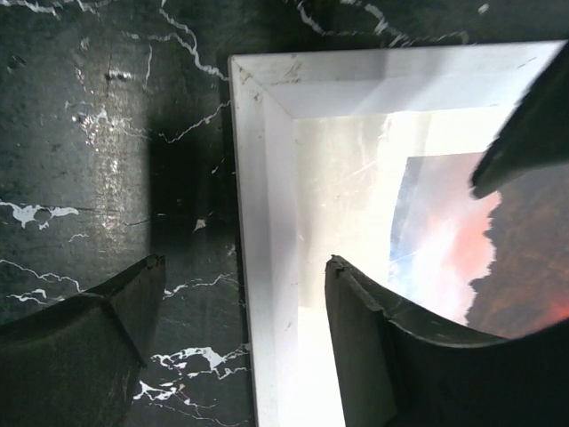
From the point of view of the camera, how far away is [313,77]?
144 mm

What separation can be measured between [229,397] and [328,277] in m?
0.11

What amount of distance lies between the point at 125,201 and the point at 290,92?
0.272 feet

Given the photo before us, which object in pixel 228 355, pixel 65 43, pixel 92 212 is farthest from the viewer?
pixel 228 355

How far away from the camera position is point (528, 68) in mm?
169

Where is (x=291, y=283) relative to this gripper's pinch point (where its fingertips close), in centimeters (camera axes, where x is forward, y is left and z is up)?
(3.4, -1.9, -1.4)

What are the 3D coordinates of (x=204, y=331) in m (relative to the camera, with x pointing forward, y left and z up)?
(0.191, 0.040, -0.059)

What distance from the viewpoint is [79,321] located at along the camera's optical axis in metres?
0.08

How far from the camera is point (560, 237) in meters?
0.20

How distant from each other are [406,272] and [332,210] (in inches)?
2.07

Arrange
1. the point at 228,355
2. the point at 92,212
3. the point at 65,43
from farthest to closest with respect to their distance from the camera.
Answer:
the point at 228,355, the point at 92,212, the point at 65,43

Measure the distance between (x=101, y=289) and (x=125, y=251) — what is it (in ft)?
0.24

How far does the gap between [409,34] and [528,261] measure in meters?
0.13

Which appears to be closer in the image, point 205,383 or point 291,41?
point 291,41

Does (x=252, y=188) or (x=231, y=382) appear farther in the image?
(x=231, y=382)

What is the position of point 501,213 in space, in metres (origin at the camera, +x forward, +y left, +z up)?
(0.192, -0.105, 0.000)

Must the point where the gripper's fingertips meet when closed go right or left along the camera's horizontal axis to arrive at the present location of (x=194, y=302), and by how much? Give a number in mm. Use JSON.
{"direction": "left", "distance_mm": 28}

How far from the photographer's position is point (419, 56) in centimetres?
15.8

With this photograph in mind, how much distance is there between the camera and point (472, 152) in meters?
0.18

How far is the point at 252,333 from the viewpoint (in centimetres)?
19.0

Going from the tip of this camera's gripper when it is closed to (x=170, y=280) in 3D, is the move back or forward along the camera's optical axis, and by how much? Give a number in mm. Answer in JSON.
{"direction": "forward", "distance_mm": 30}

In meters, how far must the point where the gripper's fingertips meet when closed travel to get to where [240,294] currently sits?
0.04

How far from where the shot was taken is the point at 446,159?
17.6cm

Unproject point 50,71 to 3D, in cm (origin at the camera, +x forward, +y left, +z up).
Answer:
(14.2, 9.0, 5.4)

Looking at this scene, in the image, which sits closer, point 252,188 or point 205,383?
point 252,188

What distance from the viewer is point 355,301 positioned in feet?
0.33

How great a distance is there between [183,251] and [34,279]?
6.8 cm
